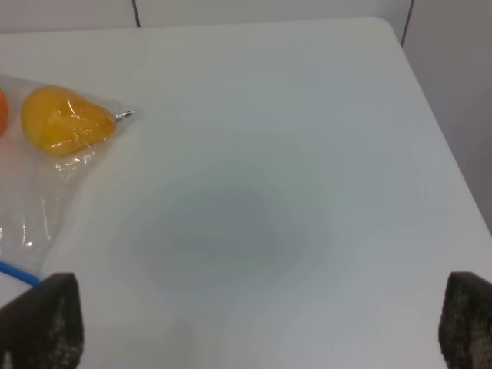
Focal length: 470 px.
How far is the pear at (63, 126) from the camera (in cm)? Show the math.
Actual size ≈ 6.9 cm
Endpoints: (49, 153), (80, 95)
Size in the image = sqrt((80 - 49)^2 + (153 - 95)^2) = 66 px
Depth = focal length * actual size / size in the image = 470 * 6.9 / 66 = 49.1 cm
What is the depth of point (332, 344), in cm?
35.3
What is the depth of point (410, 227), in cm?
42.1
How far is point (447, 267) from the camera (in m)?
0.394
